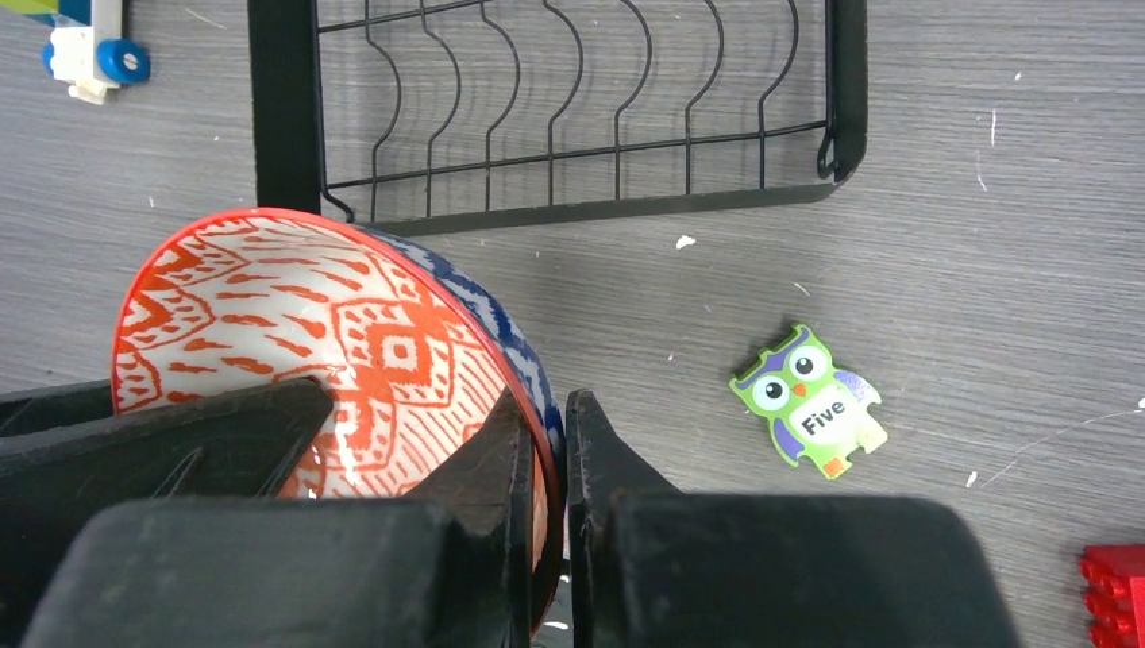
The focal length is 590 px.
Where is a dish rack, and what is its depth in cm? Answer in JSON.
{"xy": [415, 145], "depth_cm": 35.0}
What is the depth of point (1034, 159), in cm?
27.2
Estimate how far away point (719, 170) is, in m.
0.308
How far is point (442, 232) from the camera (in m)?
0.345
